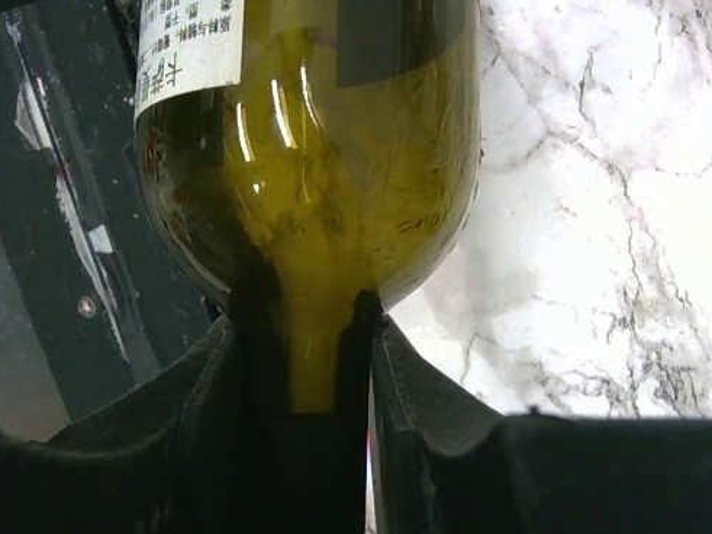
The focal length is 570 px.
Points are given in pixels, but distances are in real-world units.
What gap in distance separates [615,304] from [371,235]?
7.87 inches

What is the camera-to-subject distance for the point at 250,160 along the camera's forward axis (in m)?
0.094

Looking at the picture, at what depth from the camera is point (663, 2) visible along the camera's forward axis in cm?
22.9

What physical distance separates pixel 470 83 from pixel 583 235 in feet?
0.552

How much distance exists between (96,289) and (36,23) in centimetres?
15.2

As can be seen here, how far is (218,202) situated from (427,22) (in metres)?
0.049

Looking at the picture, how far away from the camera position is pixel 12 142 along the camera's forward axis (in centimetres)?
32.1

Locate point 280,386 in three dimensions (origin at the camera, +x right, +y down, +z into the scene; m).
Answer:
(-0.015, 0.023, 0.111)

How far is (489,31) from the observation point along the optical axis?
248 mm

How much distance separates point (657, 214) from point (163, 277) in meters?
0.252

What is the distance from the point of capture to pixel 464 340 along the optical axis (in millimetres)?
285

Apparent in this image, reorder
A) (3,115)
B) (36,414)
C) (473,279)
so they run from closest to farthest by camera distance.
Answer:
(473,279) < (3,115) < (36,414)

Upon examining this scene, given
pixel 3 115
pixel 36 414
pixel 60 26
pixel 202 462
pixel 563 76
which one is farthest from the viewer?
pixel 36 414

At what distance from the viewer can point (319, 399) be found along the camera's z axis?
4.37 inches

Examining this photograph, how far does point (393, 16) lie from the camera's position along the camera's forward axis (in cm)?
9.5

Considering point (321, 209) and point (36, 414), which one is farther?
point (36, 414)

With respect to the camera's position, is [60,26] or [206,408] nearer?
[206,408]

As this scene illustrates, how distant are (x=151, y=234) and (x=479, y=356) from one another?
0.189 metres

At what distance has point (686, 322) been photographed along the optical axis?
0.845 feet

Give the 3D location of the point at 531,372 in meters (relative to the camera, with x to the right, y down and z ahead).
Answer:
(0.085, 0.051, 0.281)

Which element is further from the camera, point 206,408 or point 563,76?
point 563,76

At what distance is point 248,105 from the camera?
92mm

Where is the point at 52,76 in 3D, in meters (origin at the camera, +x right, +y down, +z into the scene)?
(-0.169, -0.106, 0.305)
